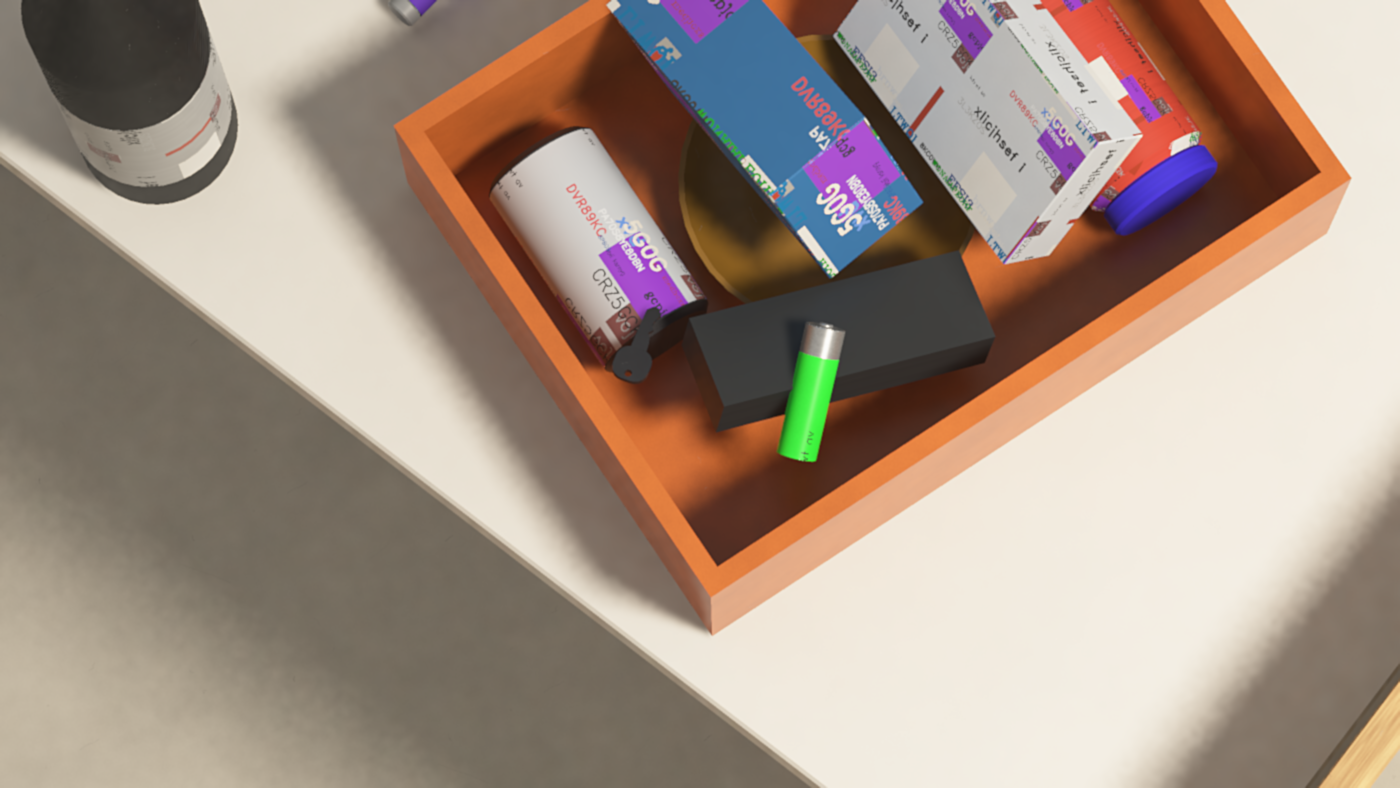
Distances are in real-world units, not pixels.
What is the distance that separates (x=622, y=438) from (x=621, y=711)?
824 millimetres

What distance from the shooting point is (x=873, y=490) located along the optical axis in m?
2.73

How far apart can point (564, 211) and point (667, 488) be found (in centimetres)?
16.1

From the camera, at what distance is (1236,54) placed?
109.29 inches

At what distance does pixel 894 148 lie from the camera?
9.451 ft

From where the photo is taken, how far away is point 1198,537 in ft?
9.32

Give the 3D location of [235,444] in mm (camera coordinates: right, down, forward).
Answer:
(-313, 34, 3574)

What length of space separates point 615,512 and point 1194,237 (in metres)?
0.35

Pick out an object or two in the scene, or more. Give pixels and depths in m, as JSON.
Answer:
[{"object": "can", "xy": [595, 244], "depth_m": 2.807}, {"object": "battery", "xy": [810, 391], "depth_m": 2.751}]

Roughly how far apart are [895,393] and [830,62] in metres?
0.18

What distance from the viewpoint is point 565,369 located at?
8.991ft

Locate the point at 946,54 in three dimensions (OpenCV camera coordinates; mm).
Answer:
(130, -178, 2788)

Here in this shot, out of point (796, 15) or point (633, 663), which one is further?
point (633, 663)

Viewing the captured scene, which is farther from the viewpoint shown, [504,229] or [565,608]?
[565,608]

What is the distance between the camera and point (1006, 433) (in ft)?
9.26

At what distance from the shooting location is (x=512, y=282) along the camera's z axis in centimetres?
275.0

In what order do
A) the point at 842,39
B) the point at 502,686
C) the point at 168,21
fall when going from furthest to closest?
the point at 502,686
the point at 842,39
the point at 168,21

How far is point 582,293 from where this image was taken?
2.81 metres
